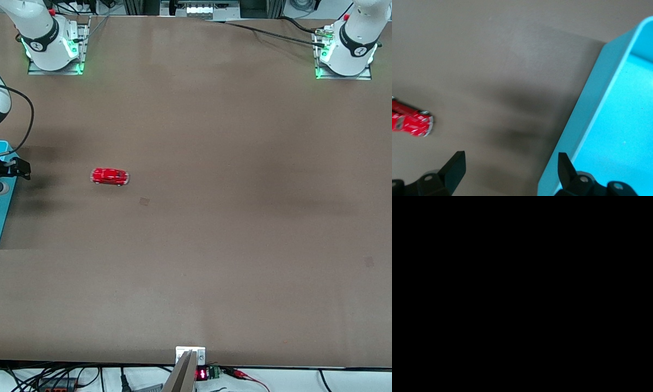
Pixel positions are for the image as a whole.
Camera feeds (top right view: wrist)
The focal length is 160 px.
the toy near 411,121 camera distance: 27.9 cm
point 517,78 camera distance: 28.1 cm
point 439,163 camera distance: 32.1 cm
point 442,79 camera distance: 28.9 cm
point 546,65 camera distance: 27.5 cm
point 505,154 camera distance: 30.8 cm
